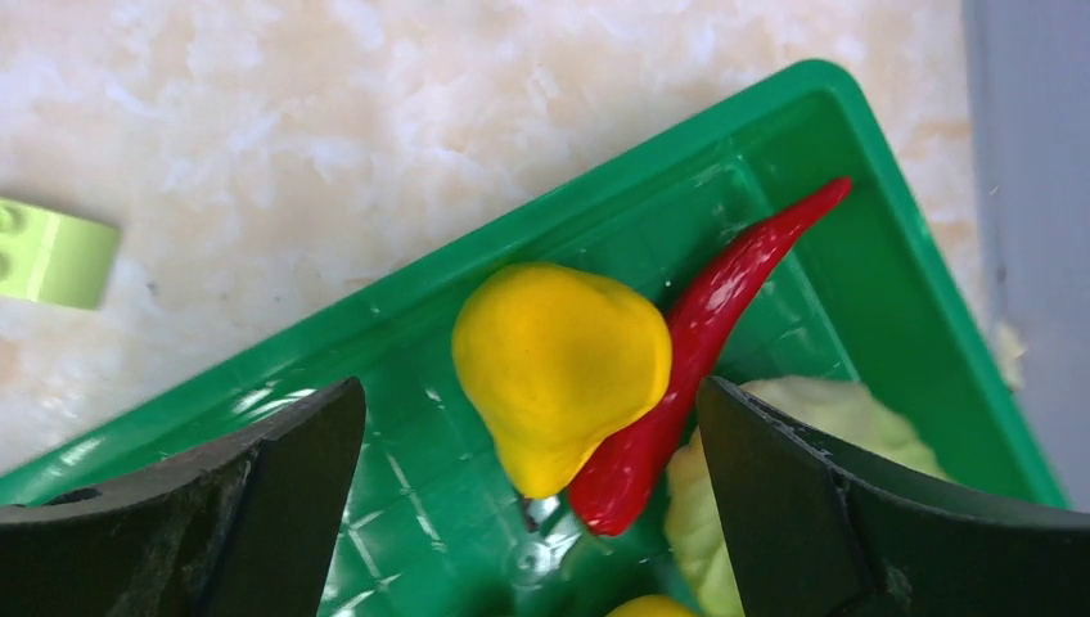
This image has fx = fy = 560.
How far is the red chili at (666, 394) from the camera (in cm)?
21.1
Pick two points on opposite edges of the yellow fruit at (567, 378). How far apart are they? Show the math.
Real size ≈ 6.5 cm
Edges: (482, 284), (616, 431)
Size in the image = sqrt((616 - 482)^2 + (431 - 284)^2) = 199 px
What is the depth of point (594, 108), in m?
0.244
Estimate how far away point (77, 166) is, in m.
0.207
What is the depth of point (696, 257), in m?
0.247
